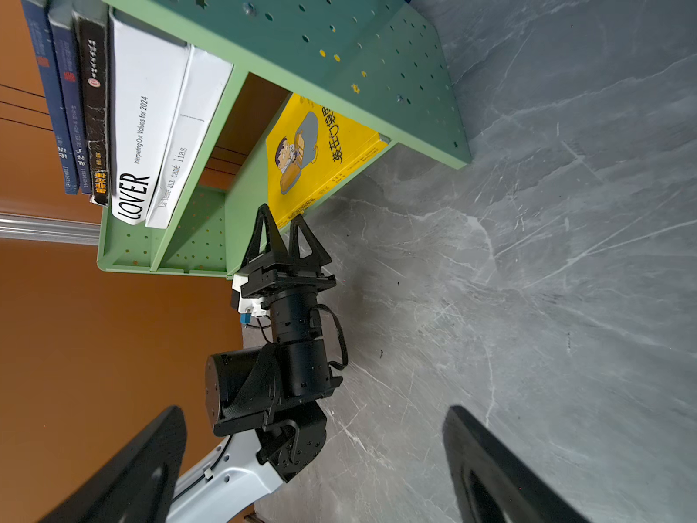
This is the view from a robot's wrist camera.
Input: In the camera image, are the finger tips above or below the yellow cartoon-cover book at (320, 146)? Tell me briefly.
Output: In the camera image, the finger tips are below the yellow cartoon-cover book at (320, 146).
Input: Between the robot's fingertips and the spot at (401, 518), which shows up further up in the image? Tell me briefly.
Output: The robot's fingertips are further up in the image.
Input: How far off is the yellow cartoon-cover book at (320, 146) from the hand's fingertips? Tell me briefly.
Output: The yellow cartoon-cover book at (320, 146) is located 0.299 m from the end effector's fingertips.
